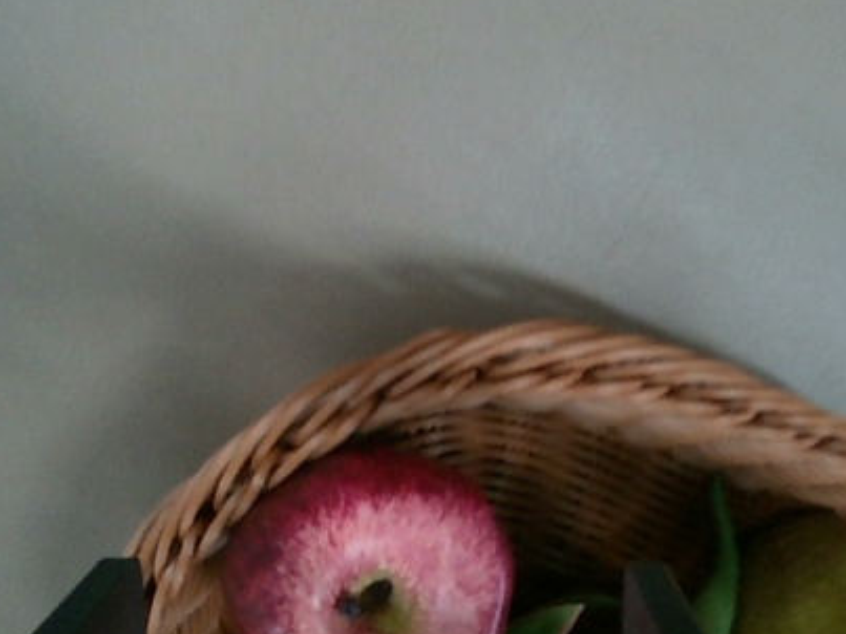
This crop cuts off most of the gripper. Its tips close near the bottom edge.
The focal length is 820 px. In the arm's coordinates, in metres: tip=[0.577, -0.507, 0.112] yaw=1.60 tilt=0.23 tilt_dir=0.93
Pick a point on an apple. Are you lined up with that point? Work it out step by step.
Apple: pixel (370, 565)
Spot straight below the gripper: (371, 546)
Gap right in the image ≈ 0.000 m
Gap up in the image ≈ -0.005 m
Image right, in the arm's axes = (cos(yaw), sin(yaw)) = (cos(1.60), sin(1.60)) = (-0.029, 1.000)
Image up, in the arm's axes = (-sin(yaw), cos(yaw)) = (-1.000, -0.029)
Move = gap right * image right + gap up * image up = 0.000 * (-0.029, 1.000) + (-0.005) * (-1.000, -0.029) = (0.005, 0.000) m
New position = tip + move = (0.577, -0.507) + (0.005, 0.000) = (0.582, -0.507) m
Distance to move = sqrt(0.005^2 + 0.000^2) = 0.005 m
Lined up (within 0.02 m)? 0.005 < 0.02, so yes
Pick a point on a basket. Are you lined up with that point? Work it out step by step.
Basket: pixel (593, 433)
Spot straight below the gripper: (371, 546)
Gap right in the image ≈ 0.086 m
Gap up in the image ≈ -0.013 m, after correcting for the viewing angle (in raw pixels, the point is above the landing spot)
Image right, in the arm's axes = (cos(yaw), sin(yaw)) = (cos(1.60), sin(1.60)) = (-0.029, 1.000)
Image up, in the arm's axes = (-sin(yaw), cos(yaw)) = (-1.000, -0.029)
Move = gap right * image right + gap up * image up = 0.086 * (-0.029, 1.000) + (-0.013) * (-1.000, -0.029) = (0.011, 0.086) m
New position = tip + move = (0.577, -0.507) + (0.011, 0.086) = (0.588, -0.421) m
Distance to move = sqrt(0.011^2 + 0.086^2) = 0.087 m
Lined up (within 0.02 m)? 0.087 >= 0.02, so no
